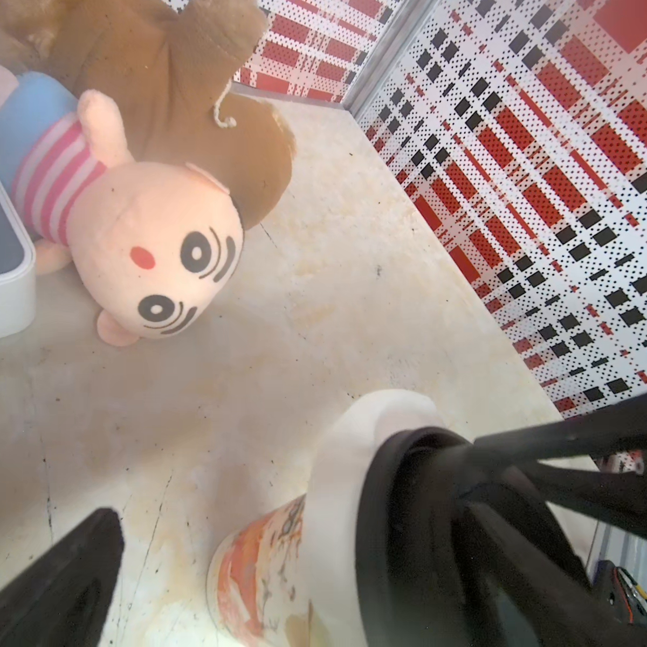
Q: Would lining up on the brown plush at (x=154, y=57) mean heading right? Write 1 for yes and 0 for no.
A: 0
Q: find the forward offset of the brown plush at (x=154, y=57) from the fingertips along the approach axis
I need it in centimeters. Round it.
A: 24 cm in the pointing direction.
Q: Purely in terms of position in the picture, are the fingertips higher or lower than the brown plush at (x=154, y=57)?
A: In the picture, the fingertips appear lower than the brown plush at (x=154, y=57).
